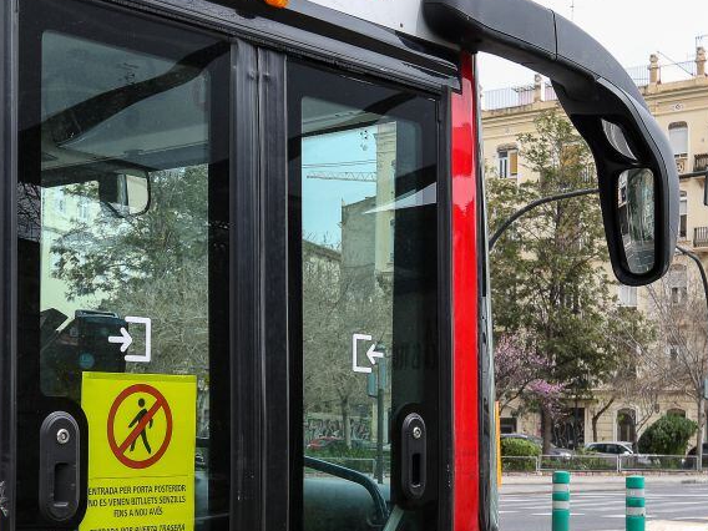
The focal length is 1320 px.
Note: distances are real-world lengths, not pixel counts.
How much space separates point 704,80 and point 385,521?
60.4 metres

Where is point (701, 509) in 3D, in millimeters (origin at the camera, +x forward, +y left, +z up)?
(24178, -6247, -4402)

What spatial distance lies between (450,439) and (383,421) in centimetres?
25

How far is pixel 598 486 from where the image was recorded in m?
36.9

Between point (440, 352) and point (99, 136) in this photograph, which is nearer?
point (99, 136)

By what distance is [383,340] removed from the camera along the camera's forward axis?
3437mm

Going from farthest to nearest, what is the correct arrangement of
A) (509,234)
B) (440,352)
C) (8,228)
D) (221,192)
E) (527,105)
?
1. (527,105)
2. (509,234)
3. (440,352)
4. (221,192)
5. (8,228)

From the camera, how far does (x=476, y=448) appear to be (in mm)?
3671

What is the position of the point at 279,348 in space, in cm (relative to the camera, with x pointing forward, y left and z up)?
(303, 17, -19)

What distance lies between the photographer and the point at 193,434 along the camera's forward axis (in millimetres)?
2826

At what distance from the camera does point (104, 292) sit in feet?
8.81

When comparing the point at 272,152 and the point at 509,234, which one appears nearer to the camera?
the point at 272,152

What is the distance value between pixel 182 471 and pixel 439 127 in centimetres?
136

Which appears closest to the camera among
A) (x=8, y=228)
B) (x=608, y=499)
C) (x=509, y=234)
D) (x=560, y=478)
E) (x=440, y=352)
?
(x=8, y=228)

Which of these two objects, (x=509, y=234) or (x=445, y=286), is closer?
(x=445, y=286)

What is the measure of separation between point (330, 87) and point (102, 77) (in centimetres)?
73

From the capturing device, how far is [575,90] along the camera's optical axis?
399 centimetres

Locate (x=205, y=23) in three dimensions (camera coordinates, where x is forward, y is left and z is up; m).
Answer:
(2.97, 0.34, 0.55)

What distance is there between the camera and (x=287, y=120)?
3.14 metres

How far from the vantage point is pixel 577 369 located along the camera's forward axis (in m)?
45.9

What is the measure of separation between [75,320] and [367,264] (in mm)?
991

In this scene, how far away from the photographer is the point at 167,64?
2891 millimetres

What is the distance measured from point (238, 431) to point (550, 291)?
43.9 m
